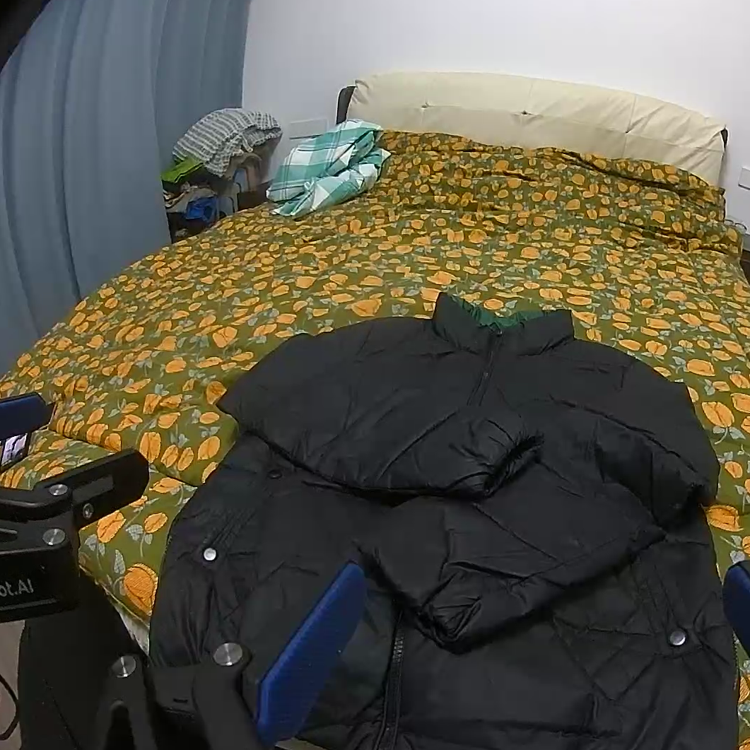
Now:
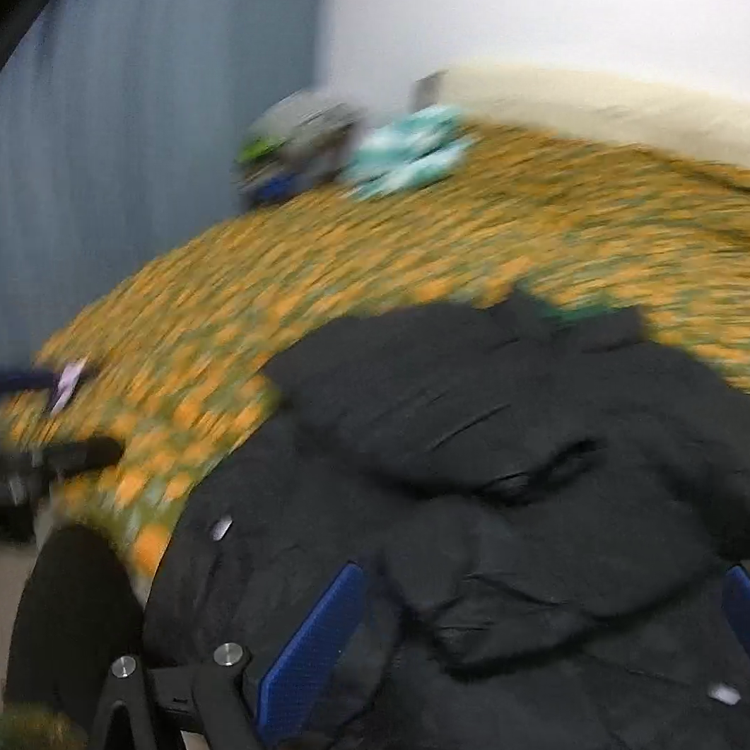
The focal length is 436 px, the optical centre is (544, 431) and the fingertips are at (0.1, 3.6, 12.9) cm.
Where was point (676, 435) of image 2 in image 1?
[610, 425]
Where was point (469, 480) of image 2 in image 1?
[433, 483]
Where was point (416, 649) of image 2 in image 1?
[414, 633]
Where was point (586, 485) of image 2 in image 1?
[536, 477]
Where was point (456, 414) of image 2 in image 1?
[410, 425]
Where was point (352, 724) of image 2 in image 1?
[367, 711]
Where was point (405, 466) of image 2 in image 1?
[372, 477]
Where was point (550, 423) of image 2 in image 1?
[496, 425]
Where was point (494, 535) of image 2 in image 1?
[466, 527]
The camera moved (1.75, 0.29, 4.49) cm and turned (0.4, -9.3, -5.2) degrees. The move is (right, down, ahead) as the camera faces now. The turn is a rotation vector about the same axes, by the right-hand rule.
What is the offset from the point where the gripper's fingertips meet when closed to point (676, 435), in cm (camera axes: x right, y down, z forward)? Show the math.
In image 1: (610, 425)
Lens distortion: small
Corrected for the turn = (610, 425) rotated by (-0.4, 9.3, 5.2) degrees = (685, 437)
Shift in x = 685 − 676 = 9 px, too small to triangulate
Estimated depth ≈ 36.3 cm
Right of the camera ≈ 11.3 cm
Down from the camera ≈ 0.3 cm
From the fingertips = (right, down, depth) − fingertips = (11.3, 0.3, 36.3) − (0.1, 3.6, 12.9) = (11.2, -3.3, 23.4) cm
Between the fingers? no
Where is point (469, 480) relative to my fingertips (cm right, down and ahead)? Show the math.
In image 1: (433, 483)
Lens distortion: small
Corrected for the turn = (433, 483) rotated by (-0.4, 9.3, 5.2) degrees = (502, 478)
Shift in x = 502 − 469 = 33 px
Pixels from centre = 502 − 544 = -42 px
Depth = (focal length × move right − pixels from centre × move ahead) / shift = (436 × 1.75 − (-42) × 4.49) / 33 = (763 − (-188.58)) / 33 = 951.58 / 33 = 28.8 cm
Right of the camera = (x − centre x) × depth / focal length = (469 − 544) × 28.8 / 436 = -5.0 cm
Down from the camera = (y − centre y) × depth / focal length = (480 − 431) × 28.8 / 436 = 3.2 cm
From the fingertips = (right, down, depth) − fingertips = (-5.0, 3.2, 28.8) − (0.1, 3.6, 12.9) = (-5.1, -0.4, 15.9) cm
Between the fingers? no
